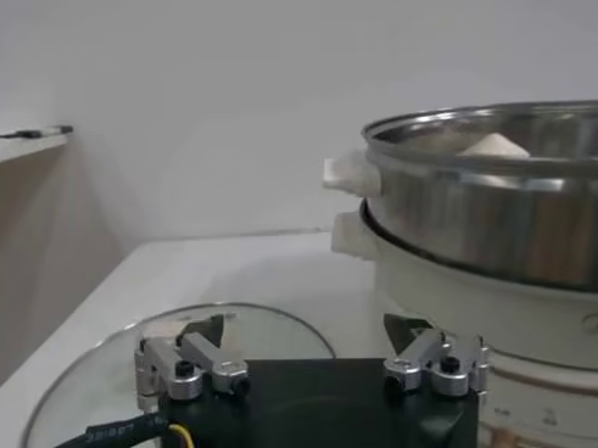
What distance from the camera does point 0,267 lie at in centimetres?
79.6

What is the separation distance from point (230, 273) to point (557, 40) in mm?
598

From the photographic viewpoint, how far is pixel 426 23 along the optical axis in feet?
2.009

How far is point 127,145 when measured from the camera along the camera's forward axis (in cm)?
69.8

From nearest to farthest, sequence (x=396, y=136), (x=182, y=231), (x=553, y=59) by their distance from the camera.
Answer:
(x=396, y=136) → (x=553, y=59) → (x=182, y=231)

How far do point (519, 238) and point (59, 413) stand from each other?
15.84 inches

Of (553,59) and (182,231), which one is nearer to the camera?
(553,59)

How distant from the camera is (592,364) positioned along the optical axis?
244 mm

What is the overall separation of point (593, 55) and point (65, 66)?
831 millimetres

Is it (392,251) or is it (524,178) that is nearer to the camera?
(524,178)

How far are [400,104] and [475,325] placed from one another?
18.47 inches

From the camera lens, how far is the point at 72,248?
777 millimetres

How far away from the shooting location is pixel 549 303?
235 millimetres

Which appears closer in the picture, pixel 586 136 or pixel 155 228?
pixel 586 136

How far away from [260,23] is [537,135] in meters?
0.423

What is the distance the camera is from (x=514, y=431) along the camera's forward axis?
0.268 metres

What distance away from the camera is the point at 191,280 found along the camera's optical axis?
1.956ft

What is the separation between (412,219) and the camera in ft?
0.928

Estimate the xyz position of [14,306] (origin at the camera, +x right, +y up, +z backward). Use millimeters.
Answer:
(-616, -177, -831)

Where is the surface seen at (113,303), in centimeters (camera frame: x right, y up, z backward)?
(-26.0, -11.2, -54.8)

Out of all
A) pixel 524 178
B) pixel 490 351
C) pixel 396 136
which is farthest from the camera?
pixel 396 136

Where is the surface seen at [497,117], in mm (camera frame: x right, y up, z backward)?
(213, 114, -442)

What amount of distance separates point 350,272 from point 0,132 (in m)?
0.663
